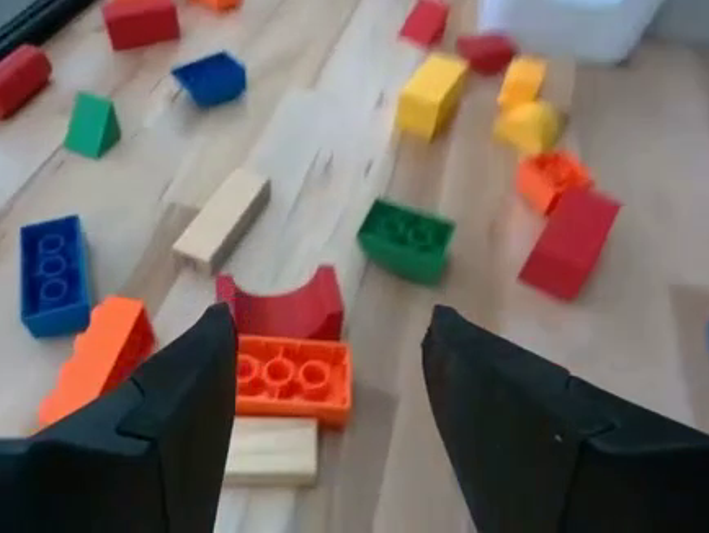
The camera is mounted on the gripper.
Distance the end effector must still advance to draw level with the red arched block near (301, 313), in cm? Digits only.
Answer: 14.2
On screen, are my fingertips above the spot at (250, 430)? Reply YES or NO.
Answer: YES
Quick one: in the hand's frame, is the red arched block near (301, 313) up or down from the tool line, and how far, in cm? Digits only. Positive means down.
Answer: 6.8
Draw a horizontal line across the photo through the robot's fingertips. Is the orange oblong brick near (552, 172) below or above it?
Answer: above
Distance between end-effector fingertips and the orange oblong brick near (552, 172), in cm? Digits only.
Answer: 27.2
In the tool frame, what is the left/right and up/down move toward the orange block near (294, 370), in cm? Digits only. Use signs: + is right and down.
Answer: (-0.3, 8.3)
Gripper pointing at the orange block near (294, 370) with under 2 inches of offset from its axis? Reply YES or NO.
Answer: NO
